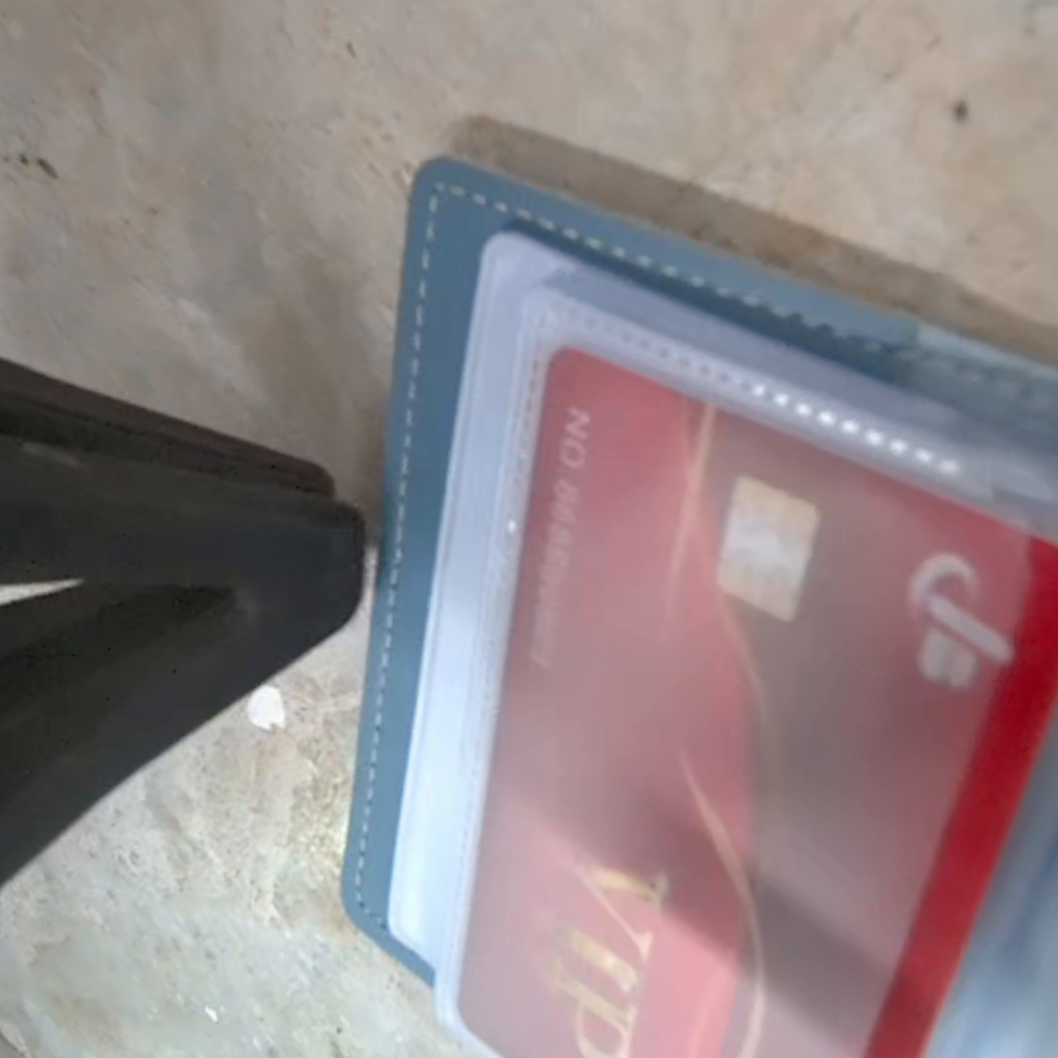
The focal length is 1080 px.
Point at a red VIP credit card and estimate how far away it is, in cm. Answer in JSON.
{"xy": [789, 644], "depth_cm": 10.0}
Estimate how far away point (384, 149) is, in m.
0.128
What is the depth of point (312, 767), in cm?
16.3
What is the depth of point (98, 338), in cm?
16.6
